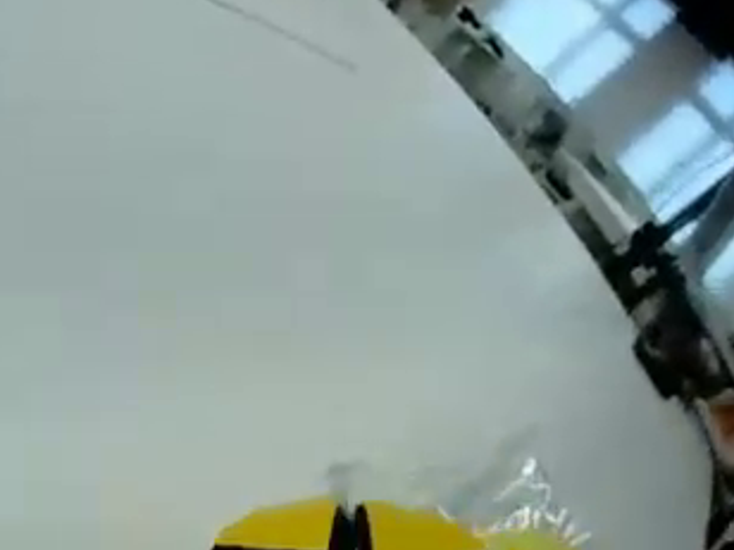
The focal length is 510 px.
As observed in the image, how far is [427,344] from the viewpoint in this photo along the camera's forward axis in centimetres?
23.9

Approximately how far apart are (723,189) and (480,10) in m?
4.921

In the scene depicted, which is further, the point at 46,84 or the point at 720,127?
the point at 720,127

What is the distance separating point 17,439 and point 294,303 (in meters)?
0.116

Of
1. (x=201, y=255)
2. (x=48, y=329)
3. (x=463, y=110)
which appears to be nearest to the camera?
(x=48, y=329)

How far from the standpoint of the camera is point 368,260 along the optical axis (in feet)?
0.818

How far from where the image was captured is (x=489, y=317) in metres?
0.309

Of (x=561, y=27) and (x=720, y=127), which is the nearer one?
(x=720, y=127)

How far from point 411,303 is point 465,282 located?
78 mm

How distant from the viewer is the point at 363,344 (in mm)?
205

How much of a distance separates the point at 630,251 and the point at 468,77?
3871 mm

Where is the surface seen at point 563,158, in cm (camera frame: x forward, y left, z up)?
(206.1, -86.7, 50.9)

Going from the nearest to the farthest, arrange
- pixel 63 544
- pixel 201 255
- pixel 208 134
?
1. pixel 63 544
2. pixel 201 255
3. pixel 208 134

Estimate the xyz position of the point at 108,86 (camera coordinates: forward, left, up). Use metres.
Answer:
(0.188, 0.113, 0.082)

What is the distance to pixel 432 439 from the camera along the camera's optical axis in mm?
196

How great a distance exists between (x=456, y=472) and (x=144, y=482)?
12.8 cm

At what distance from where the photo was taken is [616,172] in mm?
4100

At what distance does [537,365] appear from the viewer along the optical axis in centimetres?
31.6

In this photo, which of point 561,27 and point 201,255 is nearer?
point 201,255

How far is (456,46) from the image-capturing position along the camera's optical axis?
162.96 inches

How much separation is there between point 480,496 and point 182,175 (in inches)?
7.07

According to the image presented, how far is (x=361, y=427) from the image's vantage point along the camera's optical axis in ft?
0.568

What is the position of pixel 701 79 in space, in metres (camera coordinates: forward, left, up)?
(3.621, -3.083, 1.767)
